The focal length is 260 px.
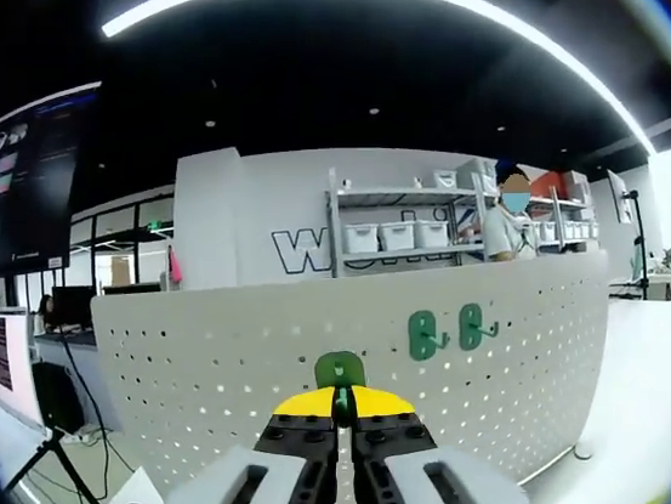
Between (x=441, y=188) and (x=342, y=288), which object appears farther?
(x=441, y=188)

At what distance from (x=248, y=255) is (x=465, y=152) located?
3.031 metres

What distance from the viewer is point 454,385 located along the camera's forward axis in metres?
0.202

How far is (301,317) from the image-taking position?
198 mm

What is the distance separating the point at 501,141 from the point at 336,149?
2224 mm

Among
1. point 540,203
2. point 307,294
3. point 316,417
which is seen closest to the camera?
point 316,417

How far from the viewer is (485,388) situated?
20.3 cm

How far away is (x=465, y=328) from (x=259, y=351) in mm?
183

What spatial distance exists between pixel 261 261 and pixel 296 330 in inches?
99.68

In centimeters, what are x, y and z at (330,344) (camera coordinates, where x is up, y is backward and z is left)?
(-7.4, -19.8, 0.4)

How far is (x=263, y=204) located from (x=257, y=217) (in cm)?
16.1

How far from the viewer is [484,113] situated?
7.391 ft

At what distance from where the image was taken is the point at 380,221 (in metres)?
2.789

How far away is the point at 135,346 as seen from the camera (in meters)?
0.186

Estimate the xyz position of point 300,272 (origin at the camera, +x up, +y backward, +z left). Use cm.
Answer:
(-21.4, -267.1, 36.9)

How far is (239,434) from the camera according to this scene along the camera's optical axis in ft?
0.610

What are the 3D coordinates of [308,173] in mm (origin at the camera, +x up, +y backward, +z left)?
(884, -2780, 299)

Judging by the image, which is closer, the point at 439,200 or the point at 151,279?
the point at 439,200

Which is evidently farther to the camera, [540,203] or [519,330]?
[540,203]

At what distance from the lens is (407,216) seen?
2.856 meters

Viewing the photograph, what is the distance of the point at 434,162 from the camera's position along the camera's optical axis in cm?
294.9

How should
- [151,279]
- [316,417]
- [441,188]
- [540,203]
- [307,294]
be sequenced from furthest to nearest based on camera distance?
[151,279], [540,203], [441,188], [307,294], [316,417]

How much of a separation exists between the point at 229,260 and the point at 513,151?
3.976 meters
